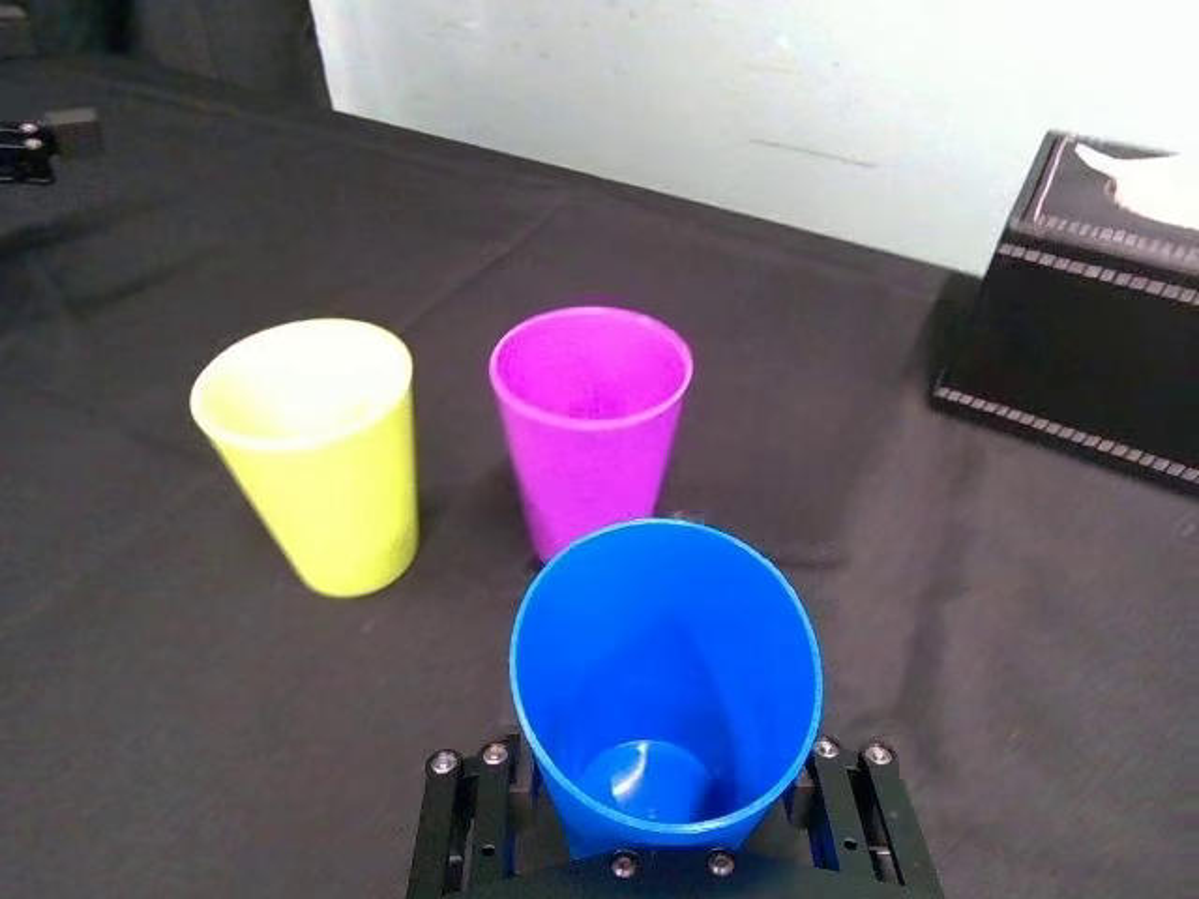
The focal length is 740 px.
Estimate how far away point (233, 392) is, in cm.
23.2
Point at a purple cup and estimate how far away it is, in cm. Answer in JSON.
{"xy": [589, 379], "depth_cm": 27.4}
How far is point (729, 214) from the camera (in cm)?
49.8
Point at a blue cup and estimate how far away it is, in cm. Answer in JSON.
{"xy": [664, 663], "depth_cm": 18.2}
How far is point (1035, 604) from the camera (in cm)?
27.3
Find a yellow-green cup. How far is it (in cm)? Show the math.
Pixel: (302, 407)
Opposite edges: (265, 330), (413, 553)
Size in the image = sqrt((413 - 265)^2 + (553 - 330)^2) = 268 px
Real size ≈ 9.2 cm
Distance from the camera = focal length * real size / size in the image = 740 * 9.2 / 268 = 25.4 cm
